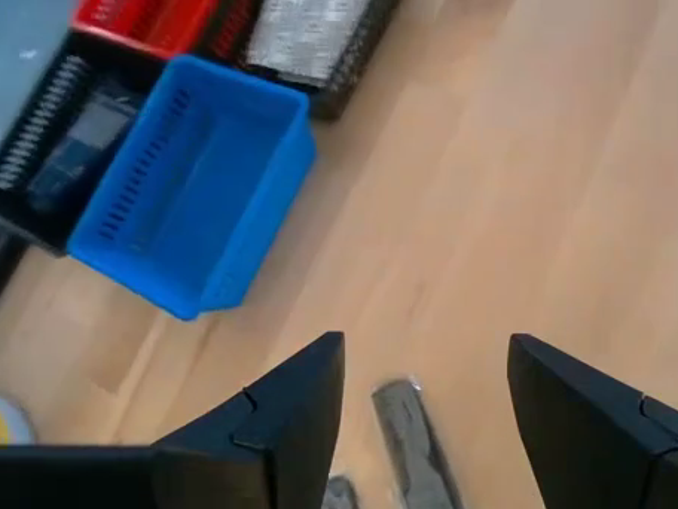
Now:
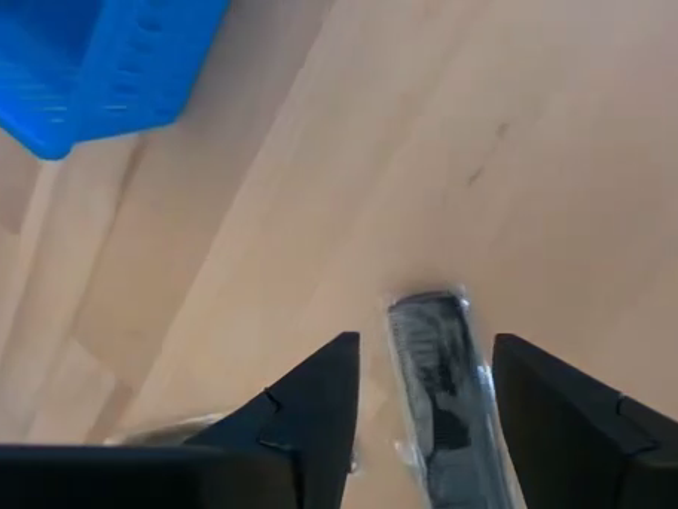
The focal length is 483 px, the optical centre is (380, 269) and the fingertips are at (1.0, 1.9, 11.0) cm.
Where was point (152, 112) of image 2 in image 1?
[230, 298]
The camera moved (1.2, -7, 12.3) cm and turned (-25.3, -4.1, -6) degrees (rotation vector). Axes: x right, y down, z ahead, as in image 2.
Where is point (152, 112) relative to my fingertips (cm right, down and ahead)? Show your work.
Match in image 1: (230, 298)
Lens distortion: small
Corrected for the turn = (230, 298) rotated by (25.3, 4.1, 6) degrees = (266, 61)
Shift in x = 266 - 152 = 114 px
Pixels from centre = 266 - 380 = -114 px
Depth = (focal length × move right - pixels from centre × move ahead) / shift = (483 × 1.2 - (-114) × 12.3) / 114 = (579.6 - (-1402.2)) / 114 = 1981.8 / 114 = 17.4 cm
Right of the camera = (x - centre x) × depth / focal length = (152 - 380) × 17.4 / 483 = -8.2 cm
Down from the camera = (y - centre y) × depth / focal length = (112 - 269) × 17.4 / 483 = -5.7 cm
From the fingertips = (right, down, depth) - fingertips = (-8.2, -5.7, 17.4) - (1.0, 1.9, 11.0) = (-9.2, -7.6, 6.4) cm
Between the fingers? no
